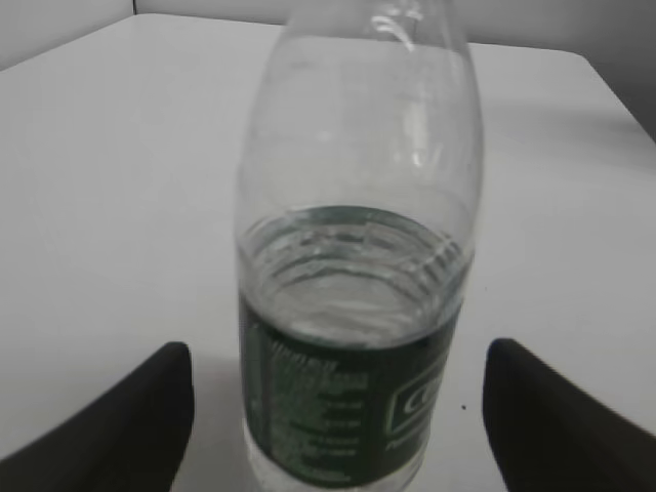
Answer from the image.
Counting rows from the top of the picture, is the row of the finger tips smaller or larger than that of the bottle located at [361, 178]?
larger
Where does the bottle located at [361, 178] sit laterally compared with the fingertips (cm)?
right: 1.8
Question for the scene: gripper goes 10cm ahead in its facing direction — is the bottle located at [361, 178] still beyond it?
yes
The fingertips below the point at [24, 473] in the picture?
no
